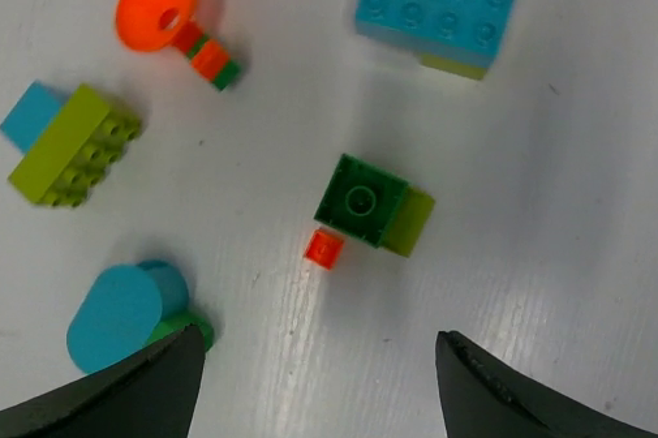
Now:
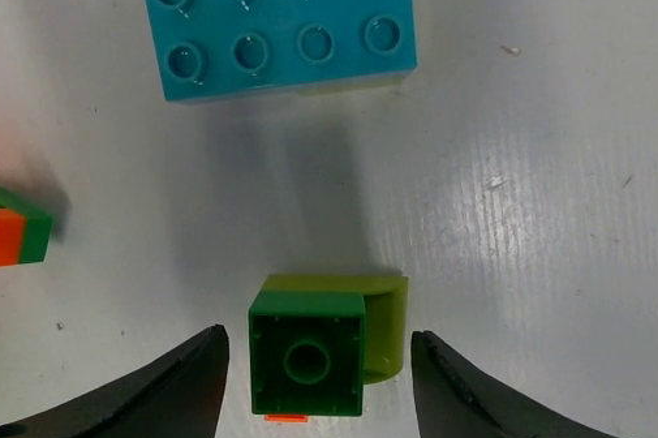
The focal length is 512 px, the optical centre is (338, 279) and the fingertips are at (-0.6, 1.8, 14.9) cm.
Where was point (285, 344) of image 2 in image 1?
[353, 184]
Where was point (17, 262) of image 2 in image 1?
[211, 81]
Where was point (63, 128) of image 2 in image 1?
[268, 26]
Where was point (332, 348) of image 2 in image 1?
[378, 198]
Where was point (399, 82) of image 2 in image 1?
[480, 78]
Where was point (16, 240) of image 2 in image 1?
[217, 69]
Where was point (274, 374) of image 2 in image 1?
[338, 199]
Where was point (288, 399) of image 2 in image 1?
[339, 219]
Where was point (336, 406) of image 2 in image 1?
[365, 236]
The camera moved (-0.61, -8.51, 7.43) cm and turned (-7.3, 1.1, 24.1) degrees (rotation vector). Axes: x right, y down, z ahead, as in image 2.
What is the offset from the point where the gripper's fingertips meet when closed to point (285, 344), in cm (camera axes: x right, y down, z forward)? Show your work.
Match in image 1: (353, 184)
Lens distortion: small
Corrected for the turn = (353, 184) rotated by (7.3, -1.1, -24.1) degrees = (289, 121)
Disparity in y = 121 - 344 = -223 px
Pixels from centre = 121 - 279 = -158 px
Depth = (focal length * move down - pixels from centre * move ahead) / disparity = (512 * (-8.51) - (-158) * 7.43) / (-223) = (-4357.12 - (-1173.94)) / (-223) = -3183.18 / (-223) = 14.3 cm
Right of the camera = (x - centre x) * depth / focal length = (285 - 338) * 14.3 / 512 = -1.5 cm
Down from the camera = (y - centre y) * depth / focal length = (344 - 279) * 14.3 / 512 = 1.8 cm
From the fingertips = (right, down, depth) - fingertips = (-1.5, 1.8, 14.3) - (-0.6, 1.8, 14.9) = (-0.9, 0.0, -0.6) cm
If I closed now, would that point be between the fingertips? yes
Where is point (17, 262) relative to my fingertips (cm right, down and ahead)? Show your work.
Match in image 1: (211, 81)
Lens distortion: small
Corrected for the turn = (211, 81) rotated by (7.3, -1.1, -24.1) degrees = (106, 79)
Disparity in y = 79 - 262 = -183 px
Pixels from centre = 79 - 279 = -200 px
Depth = (focal length * move down - pixels from centre * move ahead) / disparity = (512 * (-8.51) - (-200) * 7.43) / (-183) = (-4357.12 - (-1486)) / (-183) = -2871.12 / (-183) = 15.7 cm
Right of the camera ≈ -10.0 cm
Down from the camera ≈ -0.5 cm
From the fingertips = (right, down, depth) - fingertips = (-10.0, -0.5, 15.7) - (-0.6, 1.8, 14.9) = (-9.4, -2.3, 0.8) cm
If I closed now, would that point be between the fingertips? no
